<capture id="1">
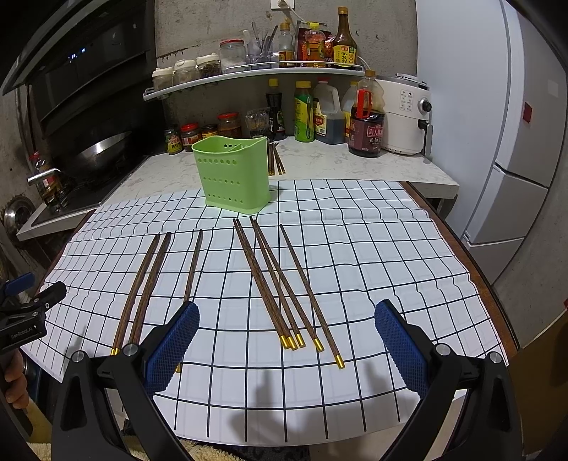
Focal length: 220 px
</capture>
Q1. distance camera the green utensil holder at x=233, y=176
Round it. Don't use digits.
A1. thirty-eight centimetres

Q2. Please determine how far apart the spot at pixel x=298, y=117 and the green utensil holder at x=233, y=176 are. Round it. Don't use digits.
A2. fifty centimetres

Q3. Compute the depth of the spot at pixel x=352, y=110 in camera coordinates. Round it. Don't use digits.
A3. sixty centimetres

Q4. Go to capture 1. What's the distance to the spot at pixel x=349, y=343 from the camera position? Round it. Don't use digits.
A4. twenty-three centimetres

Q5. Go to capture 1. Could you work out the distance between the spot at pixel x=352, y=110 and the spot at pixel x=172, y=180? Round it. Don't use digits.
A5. sixty-two centimetres

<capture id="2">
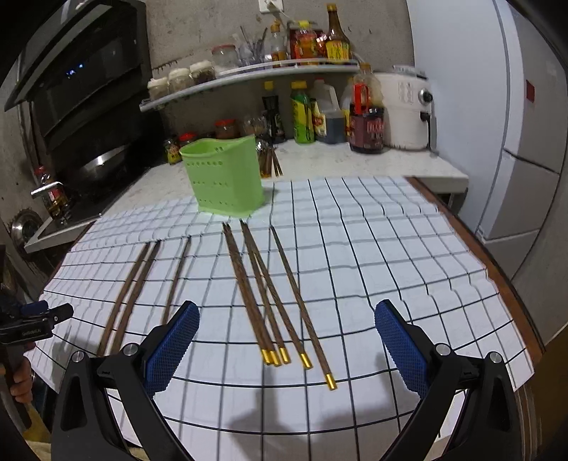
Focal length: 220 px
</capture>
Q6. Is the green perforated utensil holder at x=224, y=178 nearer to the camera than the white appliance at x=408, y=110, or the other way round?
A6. the green perforated utensil holder

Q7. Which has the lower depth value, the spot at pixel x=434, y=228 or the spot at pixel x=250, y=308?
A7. the spot at pixel x=250, y=308

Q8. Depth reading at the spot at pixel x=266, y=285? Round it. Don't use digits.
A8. twenty-seven centimetres

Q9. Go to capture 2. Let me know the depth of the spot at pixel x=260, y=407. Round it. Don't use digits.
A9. fifteen centimetres

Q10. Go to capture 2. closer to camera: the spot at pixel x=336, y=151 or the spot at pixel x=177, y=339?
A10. the spot at pixel x=177, y=339

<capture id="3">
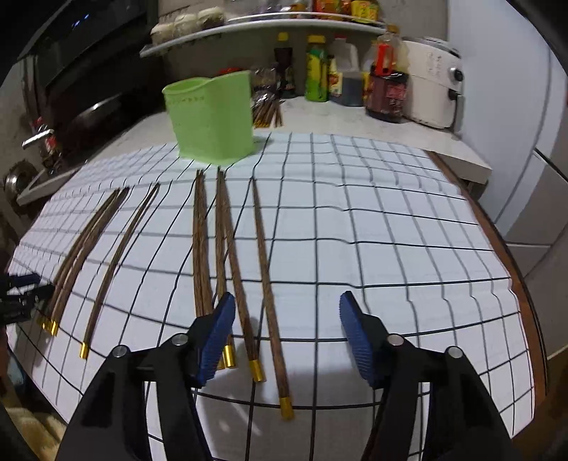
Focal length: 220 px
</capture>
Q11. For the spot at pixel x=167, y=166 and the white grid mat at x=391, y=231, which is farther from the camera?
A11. the spot at pixel x=167, y=166

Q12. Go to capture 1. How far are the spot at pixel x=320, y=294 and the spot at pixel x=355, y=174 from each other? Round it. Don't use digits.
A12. forty centimetres

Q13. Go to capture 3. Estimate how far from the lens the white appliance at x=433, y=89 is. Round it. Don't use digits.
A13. forty-one centimetres

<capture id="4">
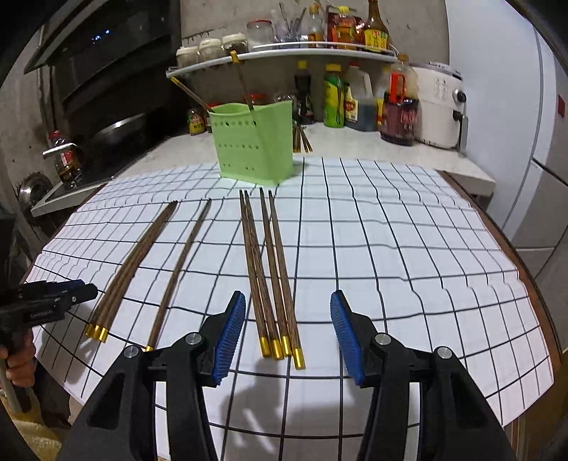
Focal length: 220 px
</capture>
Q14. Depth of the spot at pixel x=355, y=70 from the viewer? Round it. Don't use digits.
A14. fifty-six centimetres

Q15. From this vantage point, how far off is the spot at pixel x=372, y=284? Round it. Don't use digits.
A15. twenty centimetres

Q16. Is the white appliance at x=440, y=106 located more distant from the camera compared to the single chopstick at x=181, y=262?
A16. yes

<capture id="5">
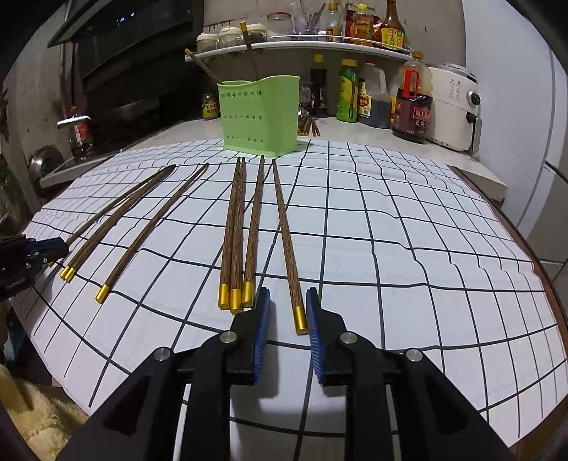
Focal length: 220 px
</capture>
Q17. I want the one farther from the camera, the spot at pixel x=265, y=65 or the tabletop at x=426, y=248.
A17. the spot at pixel x=265, y=65

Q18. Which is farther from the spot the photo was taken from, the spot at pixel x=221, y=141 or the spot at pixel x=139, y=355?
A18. the spot at pixel x=221, y=141

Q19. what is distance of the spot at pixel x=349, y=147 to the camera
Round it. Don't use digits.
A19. forty centimetres

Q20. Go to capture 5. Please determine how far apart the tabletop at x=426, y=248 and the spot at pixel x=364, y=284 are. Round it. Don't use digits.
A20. eight centimetres

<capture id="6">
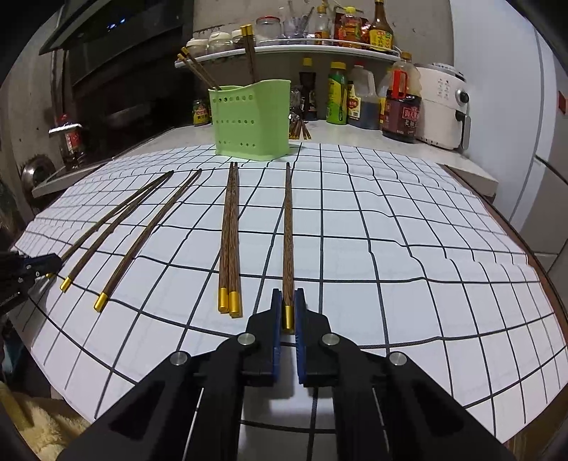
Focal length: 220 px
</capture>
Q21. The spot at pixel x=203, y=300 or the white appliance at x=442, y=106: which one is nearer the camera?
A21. the spot at pixel x=203, y=300

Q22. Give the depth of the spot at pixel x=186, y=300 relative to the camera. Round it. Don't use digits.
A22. thirteen centimetres

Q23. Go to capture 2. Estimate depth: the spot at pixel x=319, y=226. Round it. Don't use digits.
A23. thirty-five centimetres

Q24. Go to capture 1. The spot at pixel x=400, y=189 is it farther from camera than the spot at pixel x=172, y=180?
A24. no

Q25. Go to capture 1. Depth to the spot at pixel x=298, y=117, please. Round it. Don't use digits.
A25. seventy-two centimetres

